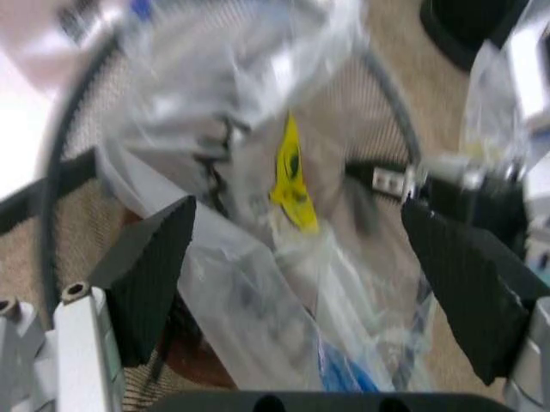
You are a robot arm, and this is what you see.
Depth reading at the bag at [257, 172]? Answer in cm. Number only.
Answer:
22.1
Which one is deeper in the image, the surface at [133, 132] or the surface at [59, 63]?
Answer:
surface at [59, 63]
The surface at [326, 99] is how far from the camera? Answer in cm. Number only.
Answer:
23.1
